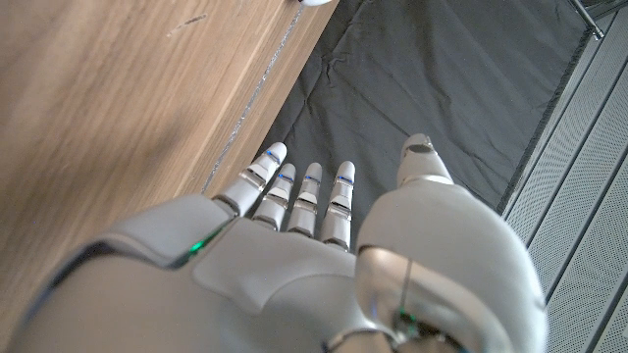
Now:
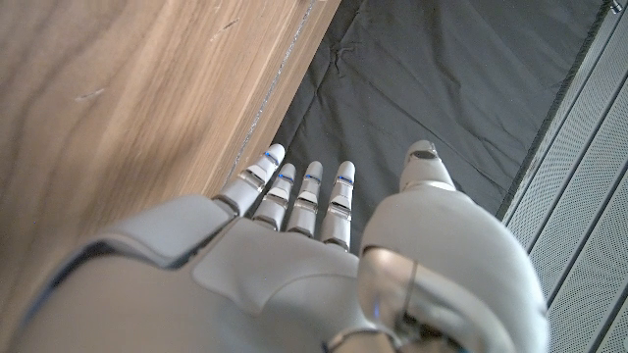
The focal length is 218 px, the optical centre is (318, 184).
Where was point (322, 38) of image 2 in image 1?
[313, 47]
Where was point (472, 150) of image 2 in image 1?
[462, 166]
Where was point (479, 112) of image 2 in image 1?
[469, 128]
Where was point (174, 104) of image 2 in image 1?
[117, 107]
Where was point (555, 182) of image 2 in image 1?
[541, 199]
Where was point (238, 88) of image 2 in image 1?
[212, 93]
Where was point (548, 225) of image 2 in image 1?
[534, 241]
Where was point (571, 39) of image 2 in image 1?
[556, 62]
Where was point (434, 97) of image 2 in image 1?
[425, 112]
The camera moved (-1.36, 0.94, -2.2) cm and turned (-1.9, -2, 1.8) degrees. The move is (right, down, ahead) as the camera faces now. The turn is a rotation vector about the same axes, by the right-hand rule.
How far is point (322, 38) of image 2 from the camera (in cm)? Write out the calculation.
Same point in image 1: (313, 47)
Lens distortion: small, but non-square pixels can throw off triangulation
Depth ≈ 60.3 cm
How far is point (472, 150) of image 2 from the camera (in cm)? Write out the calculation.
Same point in image 1: (462, 166)
Lens distortion: small
Without the rotation = (462, 166) rotated by (1.9, 2, -1.8) degrees = (473, 153)
Disparity in y = 153 - 150 = 3 px, too small to triangulate
Depth ≈ 73.2 cm
